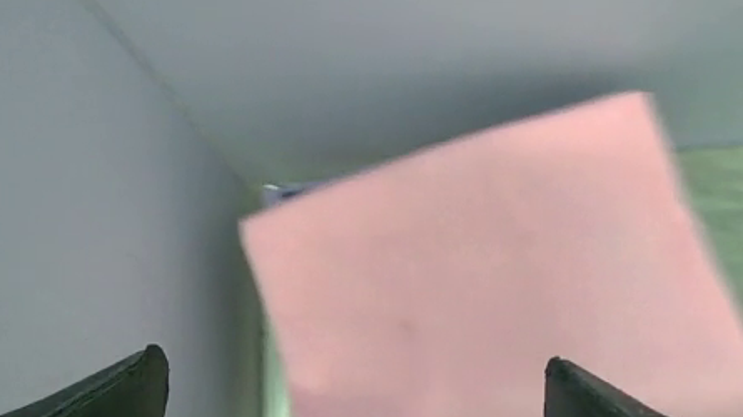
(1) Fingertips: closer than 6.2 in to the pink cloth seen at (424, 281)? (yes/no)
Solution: No
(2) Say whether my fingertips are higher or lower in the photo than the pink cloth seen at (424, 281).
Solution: Lower
